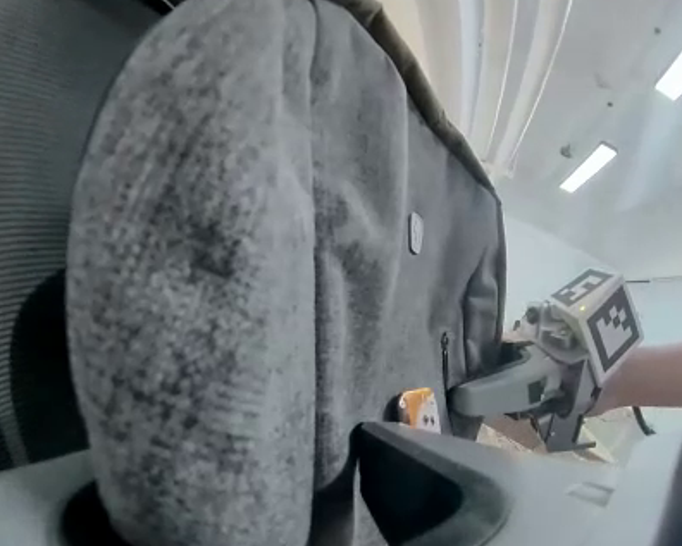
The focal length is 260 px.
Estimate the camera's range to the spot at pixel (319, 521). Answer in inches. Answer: That's 2.7in.
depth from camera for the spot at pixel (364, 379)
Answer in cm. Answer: It's about 11.0cm away.
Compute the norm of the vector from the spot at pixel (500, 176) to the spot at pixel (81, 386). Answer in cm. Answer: Somewhere around 273.2cm.
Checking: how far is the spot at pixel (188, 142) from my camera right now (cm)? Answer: Around 4.9cm.
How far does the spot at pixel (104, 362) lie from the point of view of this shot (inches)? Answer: About 1.4in.
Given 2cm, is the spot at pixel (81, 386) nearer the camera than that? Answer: No.
